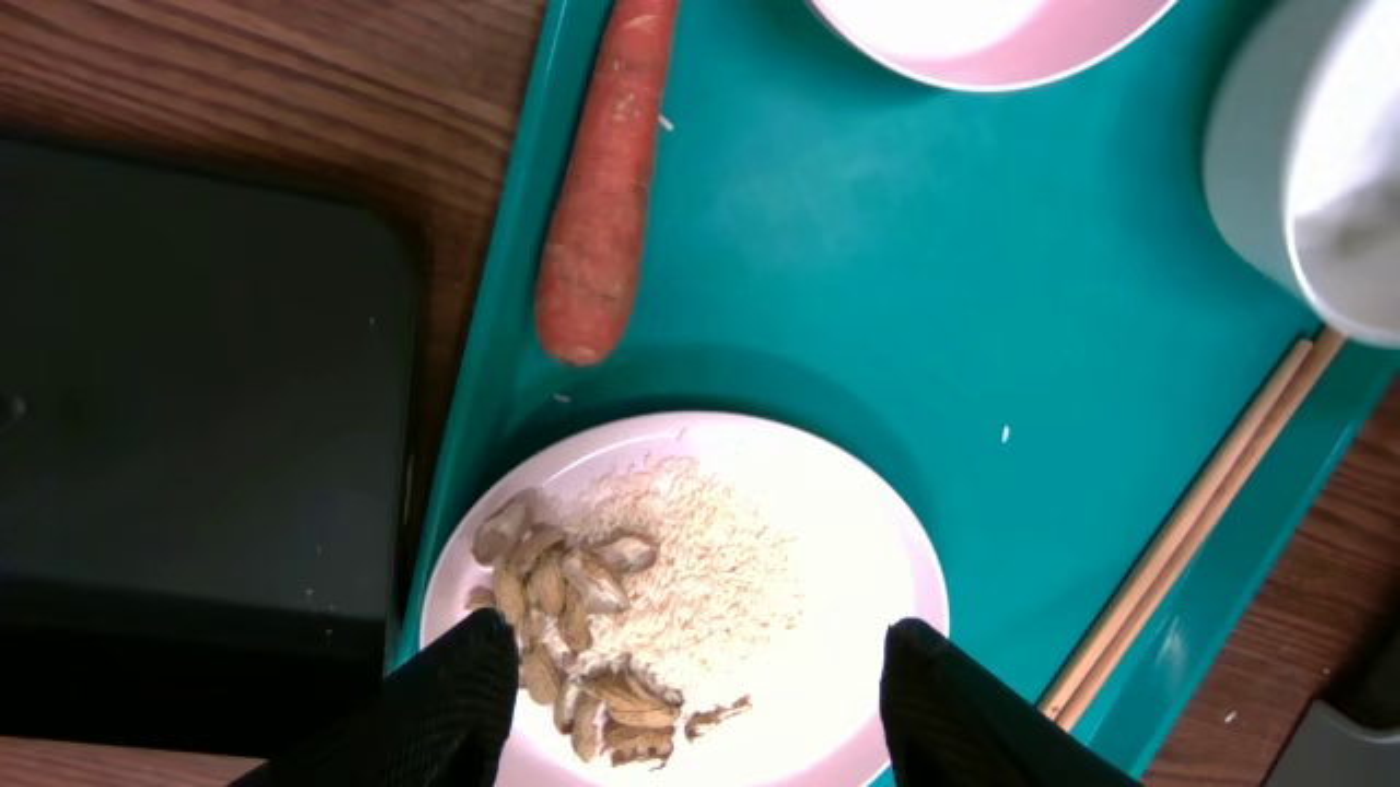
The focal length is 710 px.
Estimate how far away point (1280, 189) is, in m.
0.184
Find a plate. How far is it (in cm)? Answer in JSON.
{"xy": [810, 739], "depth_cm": 28.4}
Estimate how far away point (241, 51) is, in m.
0.202
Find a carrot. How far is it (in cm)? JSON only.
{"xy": [591, 265], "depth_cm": 19.9}
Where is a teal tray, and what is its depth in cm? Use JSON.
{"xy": [946, 272], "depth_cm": 23.5}
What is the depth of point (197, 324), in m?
0.221
